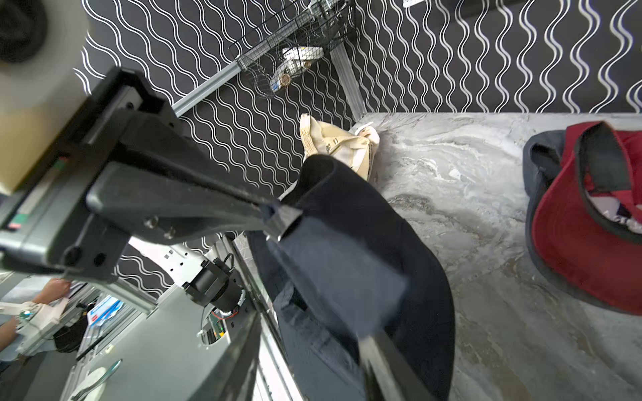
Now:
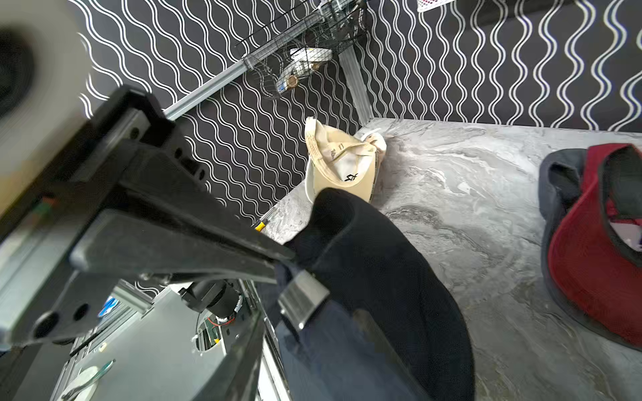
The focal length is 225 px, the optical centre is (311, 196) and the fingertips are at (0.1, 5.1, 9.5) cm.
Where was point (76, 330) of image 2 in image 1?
[97, 276]
